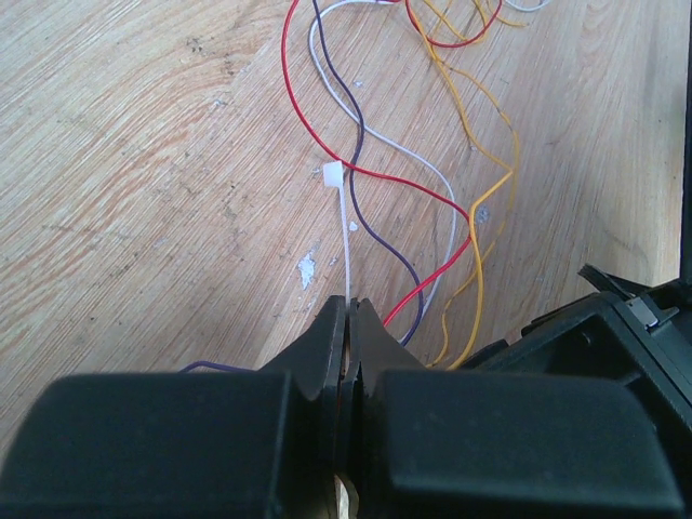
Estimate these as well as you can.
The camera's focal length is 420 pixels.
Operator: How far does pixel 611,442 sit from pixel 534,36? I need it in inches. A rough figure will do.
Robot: 15
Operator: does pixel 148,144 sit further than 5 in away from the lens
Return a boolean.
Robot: True
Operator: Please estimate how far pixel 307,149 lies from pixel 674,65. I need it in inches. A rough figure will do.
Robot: 16
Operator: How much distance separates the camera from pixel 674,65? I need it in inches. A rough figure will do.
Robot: 16
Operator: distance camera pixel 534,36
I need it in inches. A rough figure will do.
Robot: 13
